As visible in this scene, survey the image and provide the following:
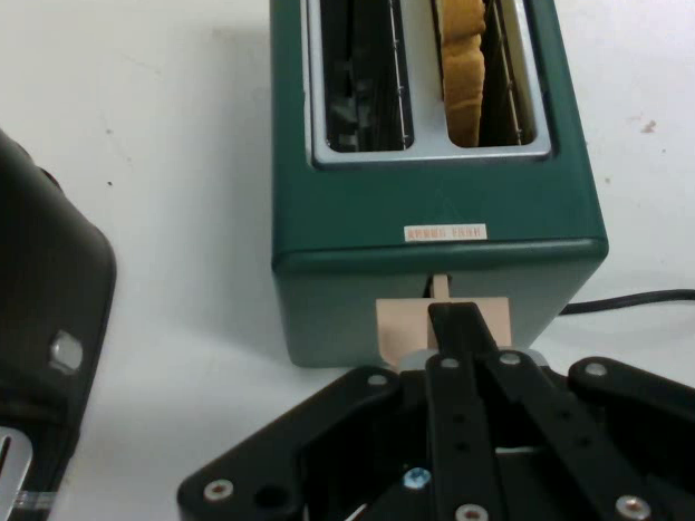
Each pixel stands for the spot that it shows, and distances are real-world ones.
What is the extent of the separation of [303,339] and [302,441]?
203 millimetres

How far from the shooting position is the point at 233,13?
49.1 centimetres

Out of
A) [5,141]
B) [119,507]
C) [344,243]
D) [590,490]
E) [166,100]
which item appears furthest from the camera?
[166,100]

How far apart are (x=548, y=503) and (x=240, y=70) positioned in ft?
1.363

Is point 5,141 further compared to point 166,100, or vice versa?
point 166,100

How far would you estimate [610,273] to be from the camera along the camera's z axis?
0.411 m

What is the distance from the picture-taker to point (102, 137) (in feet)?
1.462

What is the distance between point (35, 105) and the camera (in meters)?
0.457

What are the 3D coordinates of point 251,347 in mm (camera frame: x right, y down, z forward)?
(-55, 50, 388)

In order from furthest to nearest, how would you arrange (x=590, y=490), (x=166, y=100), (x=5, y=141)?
(x=166, y=100), (x=5, y=141), (x=590, y=490)

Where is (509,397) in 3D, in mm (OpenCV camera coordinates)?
(31, 27, 131)

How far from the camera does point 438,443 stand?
11.2 centimetres

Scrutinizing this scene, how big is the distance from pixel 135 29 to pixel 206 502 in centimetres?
44.8

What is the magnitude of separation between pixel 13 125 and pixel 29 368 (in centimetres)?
20.8

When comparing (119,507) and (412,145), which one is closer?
(412,145)

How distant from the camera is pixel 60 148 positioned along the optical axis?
0.442 m

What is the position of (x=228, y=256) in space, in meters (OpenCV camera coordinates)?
(-0.073, -0.003, 0.411)

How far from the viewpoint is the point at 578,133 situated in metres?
0.265

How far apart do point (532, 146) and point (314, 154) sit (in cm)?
8.3

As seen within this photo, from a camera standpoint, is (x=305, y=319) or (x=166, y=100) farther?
(x=166, y=100)

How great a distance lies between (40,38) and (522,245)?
0.396 meters

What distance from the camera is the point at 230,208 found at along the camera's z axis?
0.425 metres

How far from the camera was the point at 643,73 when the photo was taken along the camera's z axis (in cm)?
47.3
